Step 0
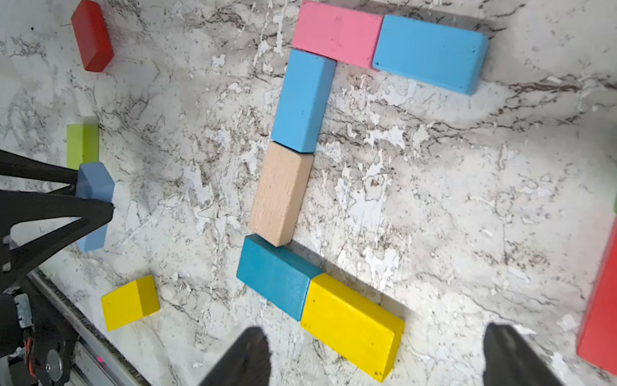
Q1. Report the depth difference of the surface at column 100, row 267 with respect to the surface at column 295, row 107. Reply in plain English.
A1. The surface at column 100, row 267 is farther from the camera than the surface at column 295, row 107 by 185 millimeters.

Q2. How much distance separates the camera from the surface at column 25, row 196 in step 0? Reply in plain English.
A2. The distance between the lens and the surface at column 25, row 196 in step 0 is 245 millimeters.

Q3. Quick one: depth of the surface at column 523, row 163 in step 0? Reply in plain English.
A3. In camera coordinates, the surface at column 523, row 163 in step 0 has a depth of 172 millimeters.

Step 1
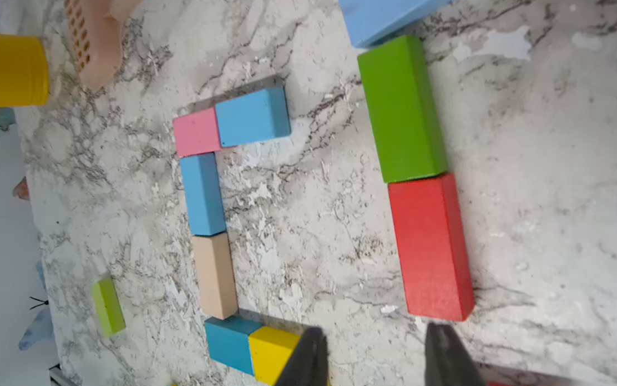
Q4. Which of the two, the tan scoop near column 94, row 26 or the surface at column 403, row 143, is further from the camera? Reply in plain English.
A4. Of the tan scoop near column 94, row 26 and the surface at column 403, row 143, the one with the larger depth is the tan scoop near column 94, row 26.

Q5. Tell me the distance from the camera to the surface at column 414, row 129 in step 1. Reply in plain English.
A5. The surface at column 414, row 129 in step 1 sits 161 millimeters from the camera.

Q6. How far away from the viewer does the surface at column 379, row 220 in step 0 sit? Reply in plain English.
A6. The camera is separated from the surface at column 379, row 220 in step 0 by 225 millimeters.

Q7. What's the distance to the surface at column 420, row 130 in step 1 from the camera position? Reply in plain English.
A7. The camera sees the surface at column 420, row 130 in step 1 at a depth of 159 millimeters.

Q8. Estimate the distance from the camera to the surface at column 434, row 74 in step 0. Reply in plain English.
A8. The surface at column 434, row 74 in step 0 has a depth from the camera of 180 millimeters.

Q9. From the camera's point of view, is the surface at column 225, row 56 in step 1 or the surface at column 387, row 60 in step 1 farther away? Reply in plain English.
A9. Between the surface at column 387, row 60 in step 1 and the surface at column 225, row 56 in step 1, the object deeper in the scene is the surface at column 225, row 56 in step 1.

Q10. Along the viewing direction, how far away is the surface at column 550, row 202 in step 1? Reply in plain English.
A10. The surface at column 550, row 202 in step 1 lies at roughly 140 millimeters from the camera.

